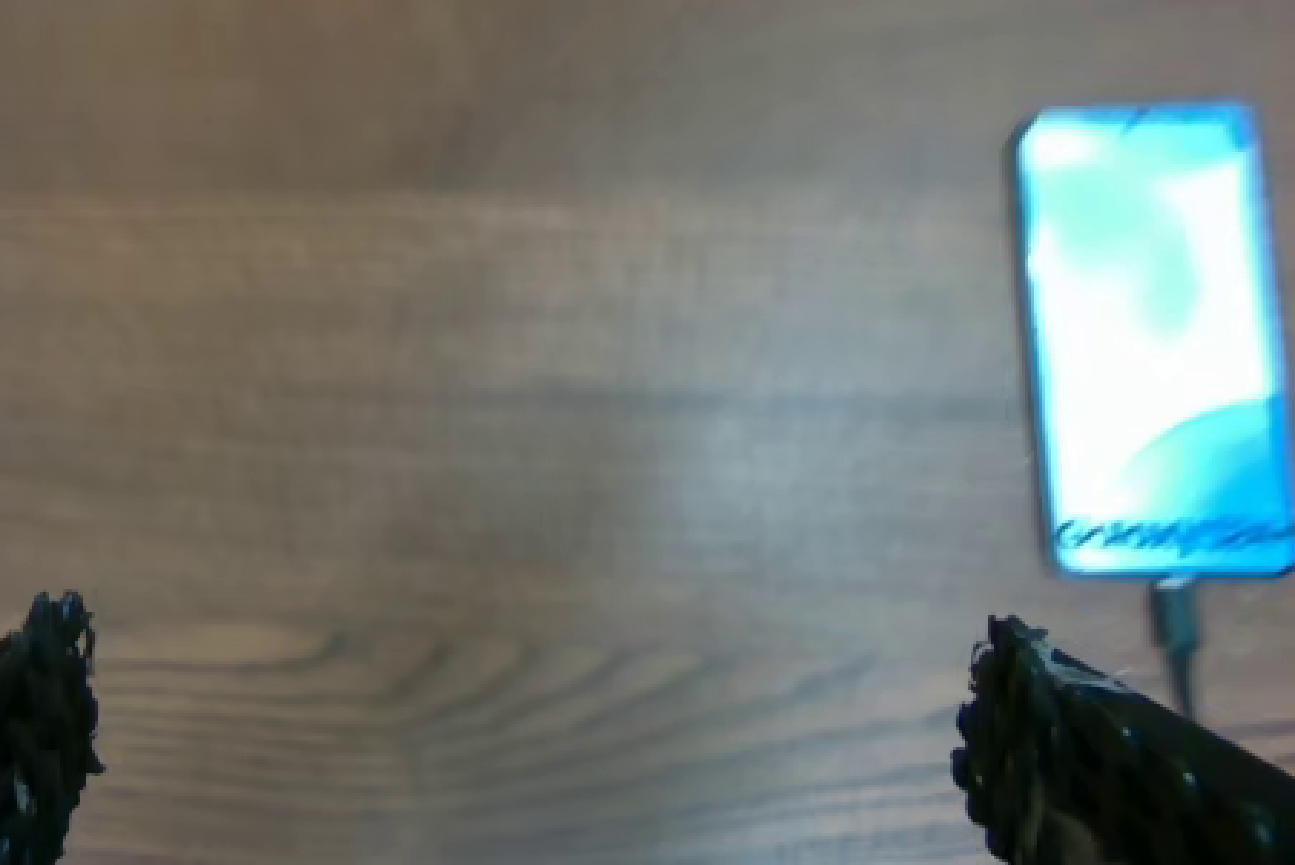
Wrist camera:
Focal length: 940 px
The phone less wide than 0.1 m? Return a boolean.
true
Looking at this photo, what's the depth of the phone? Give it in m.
approx. 0.303 m
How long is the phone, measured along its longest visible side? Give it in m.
approx. 0.159 m
